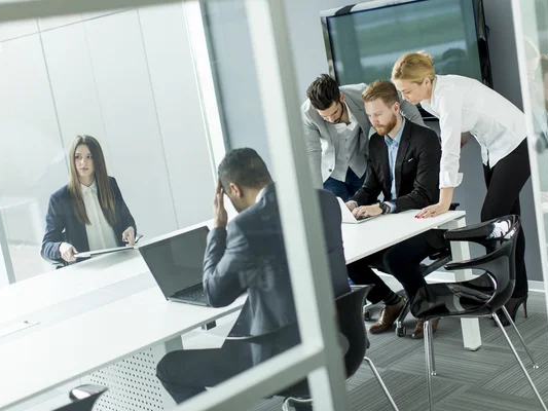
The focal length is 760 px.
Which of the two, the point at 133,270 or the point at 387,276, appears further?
the point at 387,276

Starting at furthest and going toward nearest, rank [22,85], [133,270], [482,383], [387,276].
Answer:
1. [387,276]
2. [482,383]
3. [133,270]
4. [22,85]

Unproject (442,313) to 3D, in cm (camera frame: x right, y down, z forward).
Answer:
(73, 47, 327)

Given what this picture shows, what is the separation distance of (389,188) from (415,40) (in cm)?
112

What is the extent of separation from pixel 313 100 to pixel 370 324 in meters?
1.42

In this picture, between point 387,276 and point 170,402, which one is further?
point 387,276

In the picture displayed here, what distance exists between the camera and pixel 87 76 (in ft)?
4.86

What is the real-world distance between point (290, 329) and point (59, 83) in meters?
0.68

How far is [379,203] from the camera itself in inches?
163

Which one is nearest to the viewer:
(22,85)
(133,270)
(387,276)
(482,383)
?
(22,85)

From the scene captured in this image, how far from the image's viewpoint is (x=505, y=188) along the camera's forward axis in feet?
13.5

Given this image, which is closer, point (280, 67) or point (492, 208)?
point (280, 67)

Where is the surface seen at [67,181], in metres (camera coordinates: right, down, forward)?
(-0.40, -0.05, 1.45)

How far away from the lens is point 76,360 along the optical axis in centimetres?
151

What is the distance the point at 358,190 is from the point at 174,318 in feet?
10.3

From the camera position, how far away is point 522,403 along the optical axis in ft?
11.0

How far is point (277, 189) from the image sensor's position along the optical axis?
1551mm

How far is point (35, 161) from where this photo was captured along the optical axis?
4.67 feet

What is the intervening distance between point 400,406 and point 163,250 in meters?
2.26

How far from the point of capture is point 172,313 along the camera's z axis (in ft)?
5.25

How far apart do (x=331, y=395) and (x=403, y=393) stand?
2190 millimetres

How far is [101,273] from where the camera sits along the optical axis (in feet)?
5.49

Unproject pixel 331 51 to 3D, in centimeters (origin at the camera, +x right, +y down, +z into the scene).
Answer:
(41, -111, 545)
